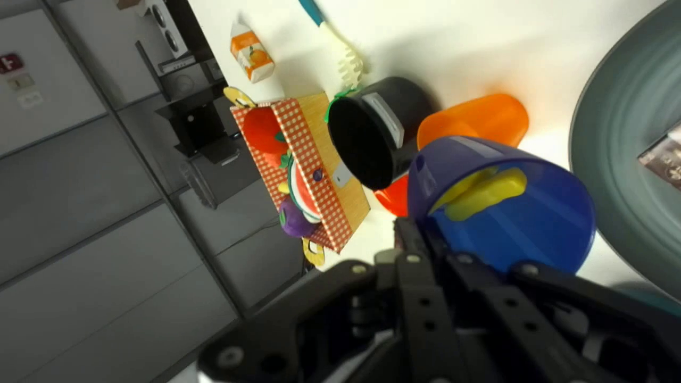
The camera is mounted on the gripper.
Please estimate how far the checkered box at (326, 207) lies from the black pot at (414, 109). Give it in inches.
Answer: 9.8 in
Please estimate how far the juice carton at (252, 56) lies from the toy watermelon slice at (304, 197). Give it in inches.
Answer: 10.5 in
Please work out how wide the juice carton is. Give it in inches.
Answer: 2.1 in
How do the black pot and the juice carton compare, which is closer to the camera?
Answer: the black pot
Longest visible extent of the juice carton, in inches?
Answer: 4.2 in
